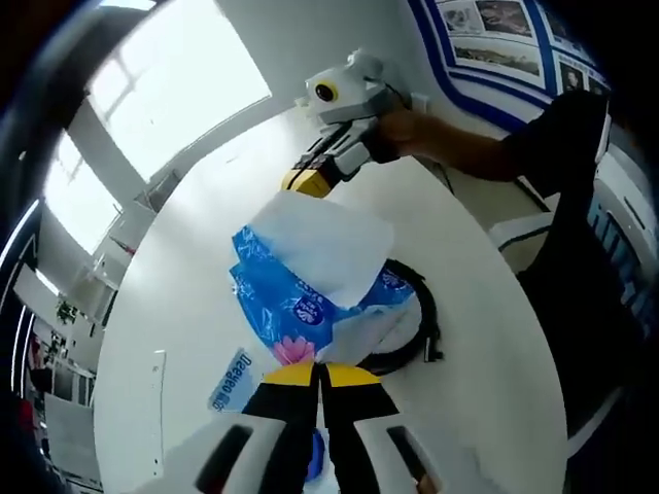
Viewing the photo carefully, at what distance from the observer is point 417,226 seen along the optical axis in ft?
0.913

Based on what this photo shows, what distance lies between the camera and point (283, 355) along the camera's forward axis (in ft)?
0.345

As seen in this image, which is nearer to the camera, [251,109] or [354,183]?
[354,183]

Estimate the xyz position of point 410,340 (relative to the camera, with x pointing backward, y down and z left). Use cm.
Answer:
(-19.7, 8.0, -8.5)

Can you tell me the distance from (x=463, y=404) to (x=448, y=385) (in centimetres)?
2.8

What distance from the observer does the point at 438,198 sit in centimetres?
29.5

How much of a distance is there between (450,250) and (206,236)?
524 mm

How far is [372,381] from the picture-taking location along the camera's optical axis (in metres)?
0.079

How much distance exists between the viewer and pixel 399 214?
0.303 meters

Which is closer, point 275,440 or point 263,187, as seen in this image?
point 275,440

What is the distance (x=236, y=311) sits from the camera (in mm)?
307

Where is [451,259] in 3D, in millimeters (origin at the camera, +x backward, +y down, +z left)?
(-231, -1, -152)

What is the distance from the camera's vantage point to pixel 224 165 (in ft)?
2.882

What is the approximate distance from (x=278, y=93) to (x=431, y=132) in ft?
6.454

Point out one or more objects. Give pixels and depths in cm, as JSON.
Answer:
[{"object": "tissue pack", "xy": [299, 298], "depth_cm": 11.2}, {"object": "large round-edged white table", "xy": [185, 268], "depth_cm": 44.6}, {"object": "flat blue-and-white printed plastic packet", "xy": [235, 379], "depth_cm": 21.5}]

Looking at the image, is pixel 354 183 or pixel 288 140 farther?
pixel 288 140

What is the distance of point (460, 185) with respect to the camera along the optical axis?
4.319 feet

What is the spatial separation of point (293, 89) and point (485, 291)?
83.33 inches
